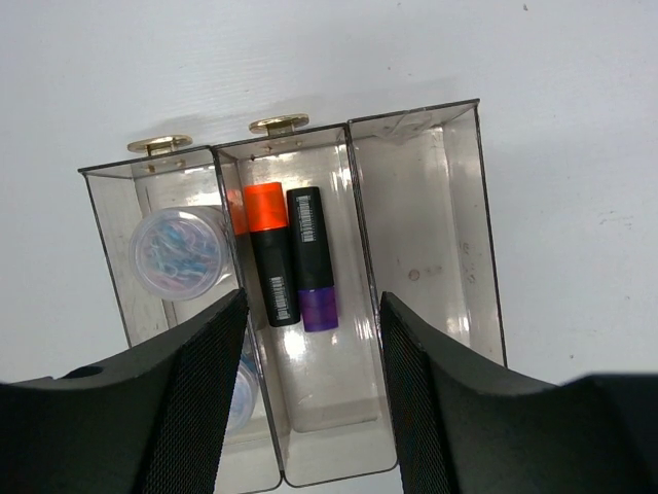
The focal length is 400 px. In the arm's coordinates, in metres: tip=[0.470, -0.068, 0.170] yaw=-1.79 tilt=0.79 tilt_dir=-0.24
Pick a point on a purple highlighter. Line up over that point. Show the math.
Purple highlighter: pixel (314, 273)
Spot straight below the gripper: (315, 257)
Error right in the picture ≈ -0.002 m
Error up in the picture ≈ -0.012 m
Picture right, in the arm's axes = (cos(yaw), sin(yaw)) = (cos(-1.79), sin(-1.79)) = (-0.217, -0.976)
Picture up, in the arm's axes = (-sin(yaw), cos(yaw)) = (0.976, -0.217)
Move = error right * picture right + error up * picture up = -0.002 * (-0.217, -0.976) + (-0.012) * (0.976, -0.217) = (-0.011, 0.005) m
Goal = tip + move = (0.470, -0.068) + (-0.011, 0.005) = (0.459, -0.063) m
Distance to move = sqrt((-0.011)^2 + 0.005^2) = 0.012 m
Lined up before moving (within 0.02 m)? 0.012 < 0.02, so yes
